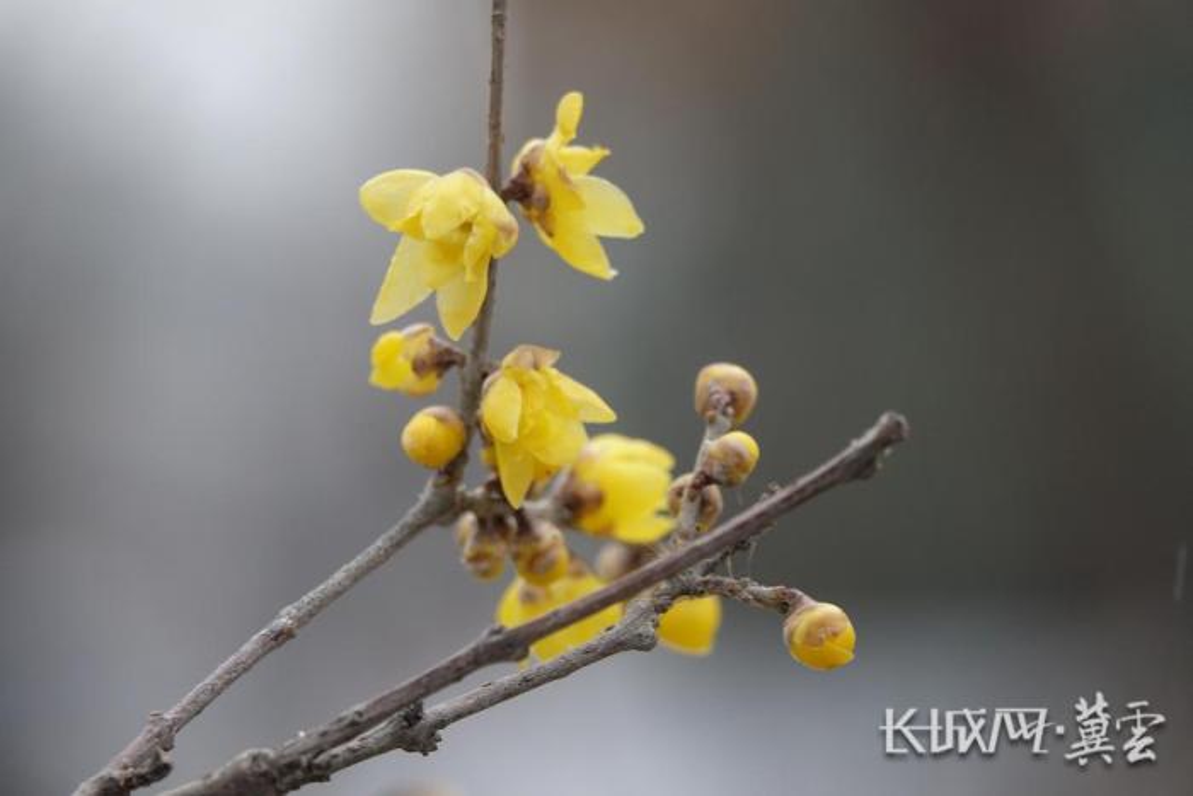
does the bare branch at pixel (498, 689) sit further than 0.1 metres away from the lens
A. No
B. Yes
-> B
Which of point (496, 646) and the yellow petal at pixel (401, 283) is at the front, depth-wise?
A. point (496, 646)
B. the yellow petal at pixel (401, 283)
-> A
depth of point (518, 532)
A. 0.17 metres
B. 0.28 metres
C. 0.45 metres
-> B
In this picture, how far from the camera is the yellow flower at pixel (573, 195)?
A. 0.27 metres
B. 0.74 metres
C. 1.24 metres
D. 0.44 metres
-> A
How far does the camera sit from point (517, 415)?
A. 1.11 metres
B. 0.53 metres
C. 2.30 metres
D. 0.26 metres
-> D
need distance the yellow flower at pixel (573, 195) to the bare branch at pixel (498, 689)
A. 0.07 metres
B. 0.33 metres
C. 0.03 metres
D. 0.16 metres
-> A
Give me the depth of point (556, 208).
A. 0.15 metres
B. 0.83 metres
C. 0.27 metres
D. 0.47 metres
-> C
